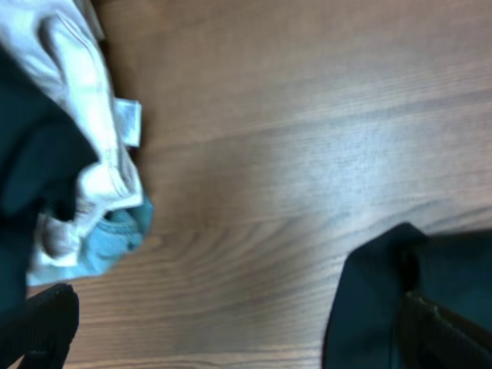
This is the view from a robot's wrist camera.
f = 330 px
What's the left/right, up/down, in/out move that gets the jaws onto the white garment near (x=40, y=29), in cm? Answer in a sentence.
Answer:
In the end effector's own frame, reaching the white garment near (x=40, y=29) takes a move of 15.0 cm left, 6.8 cm up and 20.5 cm forward.
what correction lines the end effector up with the white tag near (x=127, y=107)? horizontal and vertical
Measure in cm. Answer in a sentence.
Answer:
You point straight at the white tag near (x=127, y=107) after moving 9.4 cm left and 0.8 cm up.
Please report the left/right offset of the black cloth near (x=2, y=152) from the gripper. Measure in cm. Answer in a sentence.
Answer:
Centering the tool tip on the black cloth near (x=2, y=152) calls for a sideways translation of 15.0 cm left.
What's the distance from my viewpoint to the black cloth near (x=2, y=152), in cm? Answer in a sentence.
Answer:
In this image, the depth of the black cloth near (x=2, y=152) is roughly 21.0 cm.
How far forward along the tool axis does the white tag near (x=127, y=107) sit relative to the gripper's fingertips, in cm? Answer in a sentence.
Answer:
The forward offset of the white tag near (x=127, y=107) from the gripper's fingertips along the gripper's axis is 21.0 cm.
